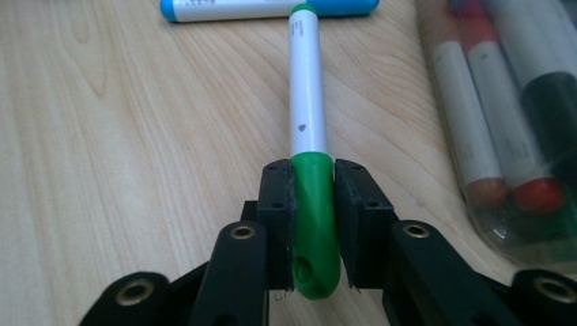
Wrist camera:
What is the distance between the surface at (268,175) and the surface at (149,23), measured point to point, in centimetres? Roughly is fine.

The direct distance between the surface at (268,175) and the surface at (149,23) works out to 16 centimetres.

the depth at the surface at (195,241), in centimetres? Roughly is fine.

The camera depth at the surface at (195,241) is 12 centimetres.

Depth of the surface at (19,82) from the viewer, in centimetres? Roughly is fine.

The surface at (19,82) has a depth from the camera of 16 centimetres.

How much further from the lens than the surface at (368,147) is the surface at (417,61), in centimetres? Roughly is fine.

Seen from the camera, the surface at (417,61) lies further off than the surface at (368,147) by about 3 centimetres.

